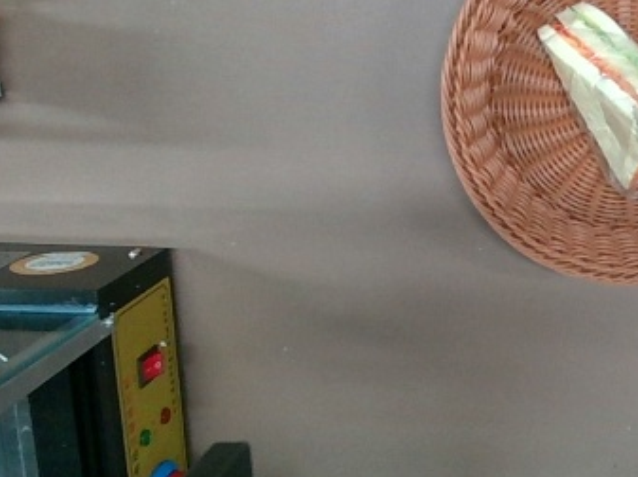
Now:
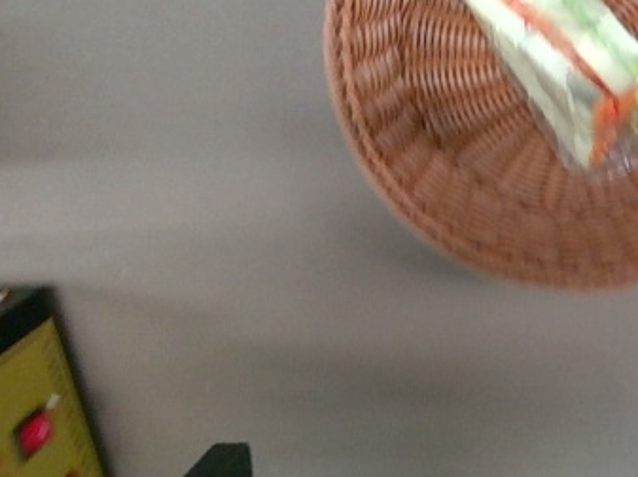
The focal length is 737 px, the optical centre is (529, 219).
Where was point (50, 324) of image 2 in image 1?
[167, 282]
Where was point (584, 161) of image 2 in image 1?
[625, 183]
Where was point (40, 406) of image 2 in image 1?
[154, 346]
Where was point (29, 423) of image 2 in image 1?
[147, 358]
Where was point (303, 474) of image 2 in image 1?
[354, 434]
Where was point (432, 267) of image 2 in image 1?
[489, 261]
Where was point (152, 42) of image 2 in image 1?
[293, 59]
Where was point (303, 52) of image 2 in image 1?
[412, 79]
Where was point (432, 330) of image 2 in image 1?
[482, 314]
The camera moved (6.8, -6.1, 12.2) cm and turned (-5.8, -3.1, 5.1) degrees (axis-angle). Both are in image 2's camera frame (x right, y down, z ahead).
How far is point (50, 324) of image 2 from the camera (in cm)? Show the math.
Match in image 1: (167, 282)
Lens distortion: small
With the camera's turn undone = (167, 282) rotated by (5.8, 3.1, -5.1) degrees = (221, 236)
Disparity in x = 221 - 50 = 171 px
Pixels from centre = 221 - 529 = -308 px
Depth = (focal length × move right - pixels from centre × move ahead) / disparity = (737 × 6.8 - (-308) × 12.2) / 171 = (5011.6 - (-3757.6)) / 171 = 8769.2 / 171 = 51.3 cm
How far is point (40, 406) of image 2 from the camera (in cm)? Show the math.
Match in image 1: (154, 346)
Lens distortion: small
With the camera's turn undone = (154, 346) rotated by (5.8, 3.1, -5.1) degrees = (217, 298)
Disparity in x = 217 - 40 = 177 px
Pixels from centre = 217 - 529 = -312 px
Depth = (focal length × move right - pixels from centre × move ahead) / disparity = (737 × 6.8 - (-312) × 12.2) / 177 = (5011.6 - (-3806.4)) / 177 = 8818 / 177 = 49.8 cm
